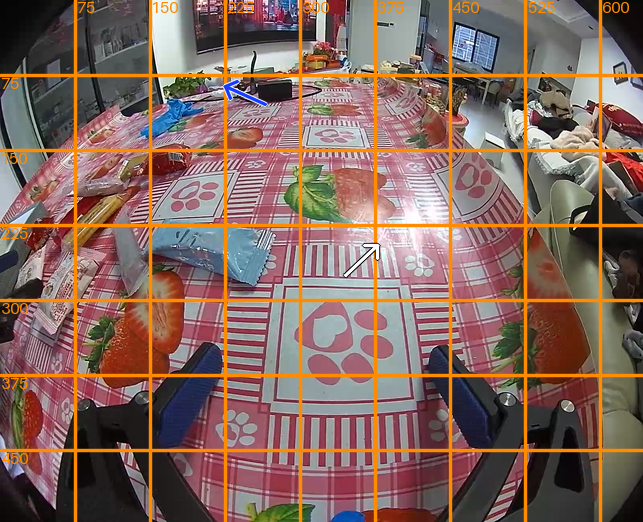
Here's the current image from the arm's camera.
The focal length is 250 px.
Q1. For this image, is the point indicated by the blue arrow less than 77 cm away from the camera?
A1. No

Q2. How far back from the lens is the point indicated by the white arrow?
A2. About 15.4 cm

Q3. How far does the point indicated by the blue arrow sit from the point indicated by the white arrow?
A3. About 244.4 cm

